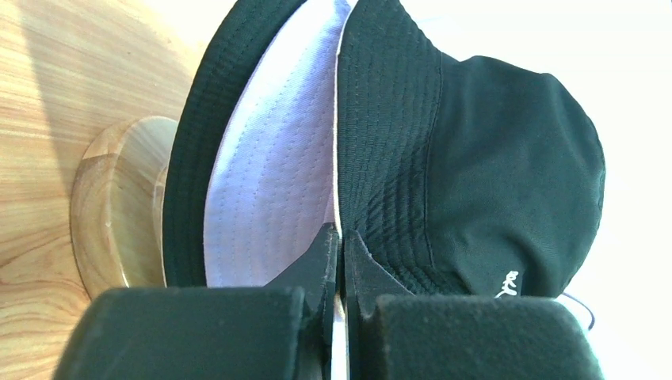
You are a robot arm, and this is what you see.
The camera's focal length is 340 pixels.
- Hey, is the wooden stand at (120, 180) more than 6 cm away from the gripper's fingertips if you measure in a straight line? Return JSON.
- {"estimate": true}
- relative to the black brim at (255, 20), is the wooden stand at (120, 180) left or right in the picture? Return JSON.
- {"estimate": "left"}
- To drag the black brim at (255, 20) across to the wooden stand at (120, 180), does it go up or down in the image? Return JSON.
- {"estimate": "down"}
